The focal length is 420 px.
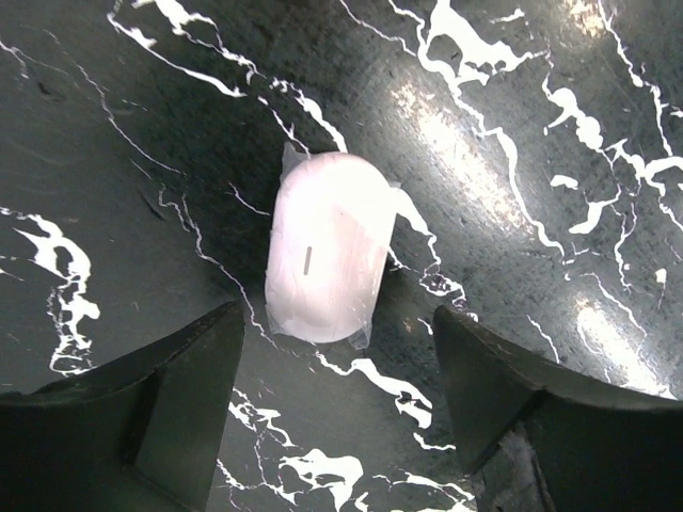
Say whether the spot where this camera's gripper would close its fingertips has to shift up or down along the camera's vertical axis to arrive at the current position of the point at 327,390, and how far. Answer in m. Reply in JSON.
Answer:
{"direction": "down", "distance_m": 0.038}

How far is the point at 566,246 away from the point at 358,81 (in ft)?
0.35

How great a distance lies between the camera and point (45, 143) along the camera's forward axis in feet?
0.44

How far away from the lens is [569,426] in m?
0.06

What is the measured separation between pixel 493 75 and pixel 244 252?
10.9cm

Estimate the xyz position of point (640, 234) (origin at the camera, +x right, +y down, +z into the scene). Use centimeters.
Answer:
(12.4, -1.1, 17.2)

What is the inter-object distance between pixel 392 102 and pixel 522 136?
0.166 feet

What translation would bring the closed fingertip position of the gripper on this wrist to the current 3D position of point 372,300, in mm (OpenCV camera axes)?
(13, -5, 0)

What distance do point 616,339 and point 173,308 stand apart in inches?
7.65

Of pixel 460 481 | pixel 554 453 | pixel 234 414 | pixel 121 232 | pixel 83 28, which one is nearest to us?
pixel 554 453

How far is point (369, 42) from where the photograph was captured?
135 millimetres

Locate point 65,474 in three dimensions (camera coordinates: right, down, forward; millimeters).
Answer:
(-39, 31, 59)

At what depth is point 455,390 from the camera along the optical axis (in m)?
0.12

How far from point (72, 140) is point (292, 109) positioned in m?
0.07

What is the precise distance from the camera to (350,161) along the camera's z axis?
13.2 centimetres

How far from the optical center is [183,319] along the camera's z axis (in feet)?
0.53

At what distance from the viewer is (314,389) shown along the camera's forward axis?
7.10 inches

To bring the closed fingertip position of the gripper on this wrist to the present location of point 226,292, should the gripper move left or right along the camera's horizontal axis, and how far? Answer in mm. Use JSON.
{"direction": "left", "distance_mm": 43}

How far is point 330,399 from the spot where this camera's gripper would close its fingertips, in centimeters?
5.4

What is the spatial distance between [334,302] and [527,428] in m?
0.08

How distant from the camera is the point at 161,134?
0.14 m

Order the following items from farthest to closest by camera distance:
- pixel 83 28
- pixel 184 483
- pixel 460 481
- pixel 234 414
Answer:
pixel 460 481 → pixel 234 414 → pixel 83 28 → pixel 184 483

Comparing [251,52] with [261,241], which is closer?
[251,52]

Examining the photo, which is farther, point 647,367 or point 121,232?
point 647,367

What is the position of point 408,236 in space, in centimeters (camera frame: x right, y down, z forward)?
(2.5, -0.9, 16.0)

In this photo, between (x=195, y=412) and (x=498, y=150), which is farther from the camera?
(x=498, y=150)

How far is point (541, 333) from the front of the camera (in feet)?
0.60
